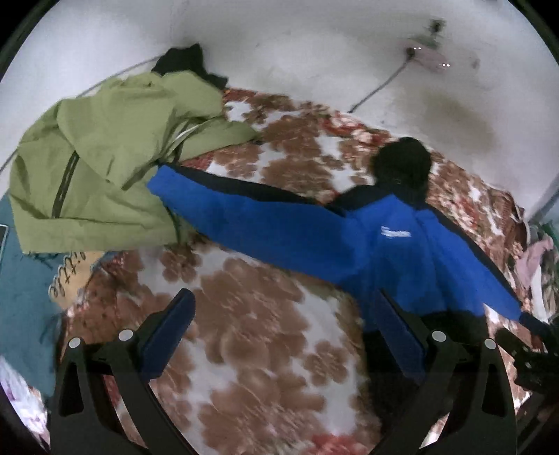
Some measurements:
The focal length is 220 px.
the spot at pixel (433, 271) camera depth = 44.9 cm
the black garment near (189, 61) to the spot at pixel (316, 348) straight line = 95.6 cm
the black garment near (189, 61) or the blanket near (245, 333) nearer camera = the blanket
